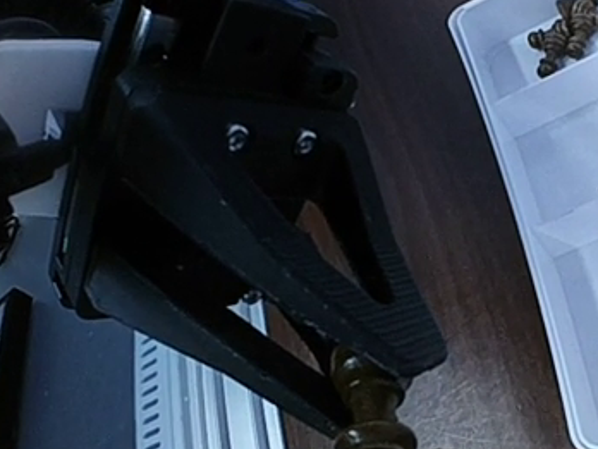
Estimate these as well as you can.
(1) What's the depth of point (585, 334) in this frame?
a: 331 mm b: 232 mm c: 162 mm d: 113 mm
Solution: b
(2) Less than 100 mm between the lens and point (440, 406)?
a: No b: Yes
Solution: a
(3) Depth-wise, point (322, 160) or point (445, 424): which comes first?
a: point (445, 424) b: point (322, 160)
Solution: b
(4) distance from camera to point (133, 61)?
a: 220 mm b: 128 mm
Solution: b
